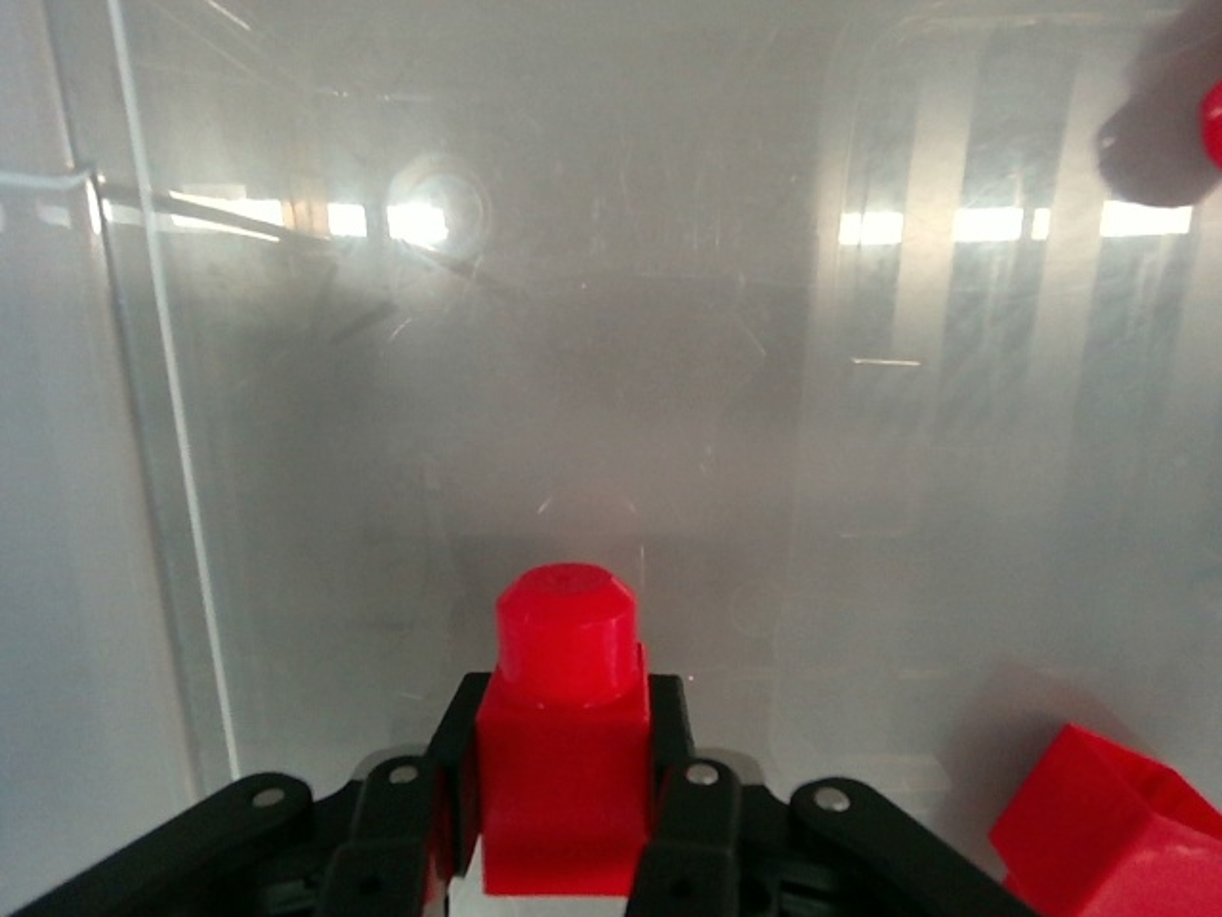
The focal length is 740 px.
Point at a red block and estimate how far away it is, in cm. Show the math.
Position in the image: (562, 725)
Edges: (478, 729), (648, 729)
Apparent size = 648 - 478 = 170 px
True size: about 3.0 cm
Depth = focal length * true size / apparent size = 740 * 3.0 / 170 = 13.1 cm
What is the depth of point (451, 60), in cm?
14.8
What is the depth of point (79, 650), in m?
0.188
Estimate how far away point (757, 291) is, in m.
0.157
